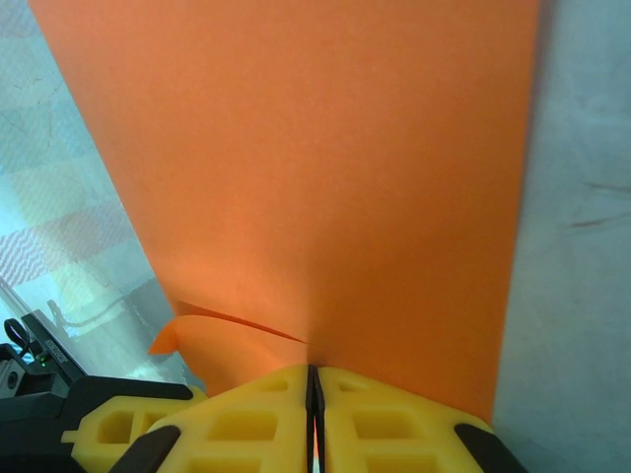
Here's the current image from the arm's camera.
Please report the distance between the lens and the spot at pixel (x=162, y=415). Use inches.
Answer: 5.1 inches
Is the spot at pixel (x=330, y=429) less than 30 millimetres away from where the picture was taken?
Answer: nope
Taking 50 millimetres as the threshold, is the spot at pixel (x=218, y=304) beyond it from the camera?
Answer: yep
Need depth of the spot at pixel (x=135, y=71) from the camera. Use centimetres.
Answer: 8.4 centimetres
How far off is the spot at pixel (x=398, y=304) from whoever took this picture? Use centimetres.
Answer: 6.7 centimetres
